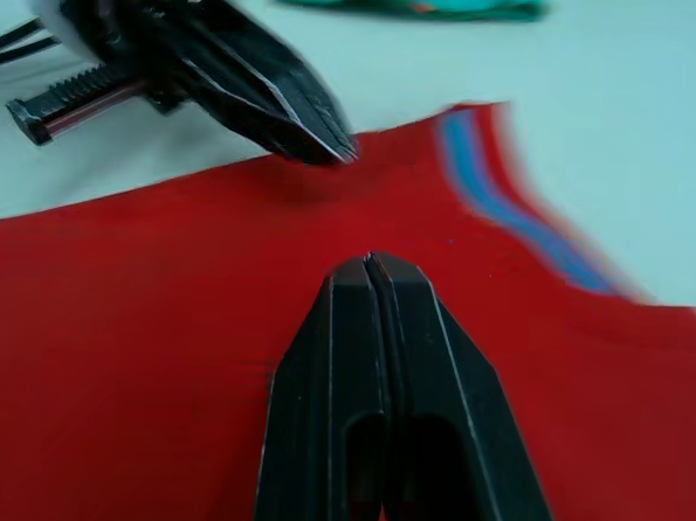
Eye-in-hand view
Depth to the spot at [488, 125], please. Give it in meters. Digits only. 0.176
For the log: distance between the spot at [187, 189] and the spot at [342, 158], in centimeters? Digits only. 5.9
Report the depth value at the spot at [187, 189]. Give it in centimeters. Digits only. 15.5
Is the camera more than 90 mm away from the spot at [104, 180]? Yes
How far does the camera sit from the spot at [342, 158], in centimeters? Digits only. 12.9
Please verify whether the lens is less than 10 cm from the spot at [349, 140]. No
